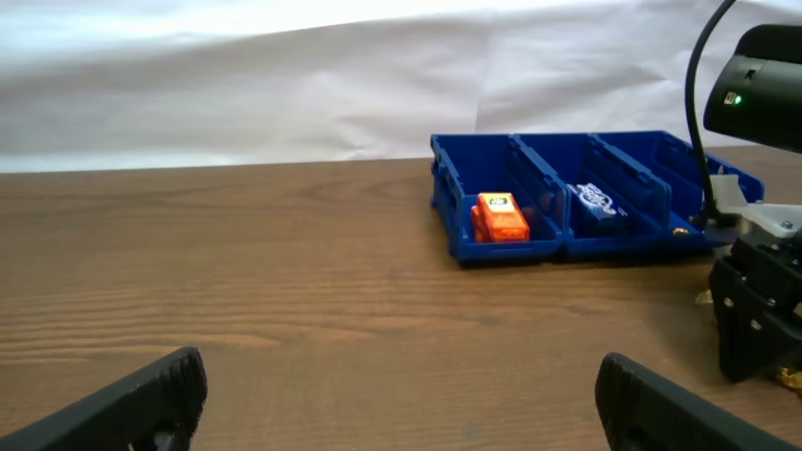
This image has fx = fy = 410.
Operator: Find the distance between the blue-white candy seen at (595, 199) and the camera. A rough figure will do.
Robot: Approx. 0.42 metres
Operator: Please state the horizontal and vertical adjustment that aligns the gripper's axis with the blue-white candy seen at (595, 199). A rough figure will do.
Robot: Right by 0.19 metres, then down by 0.09 metres
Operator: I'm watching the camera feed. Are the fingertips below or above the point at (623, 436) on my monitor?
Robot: Above
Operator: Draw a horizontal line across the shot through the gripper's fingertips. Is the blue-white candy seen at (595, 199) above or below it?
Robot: Above
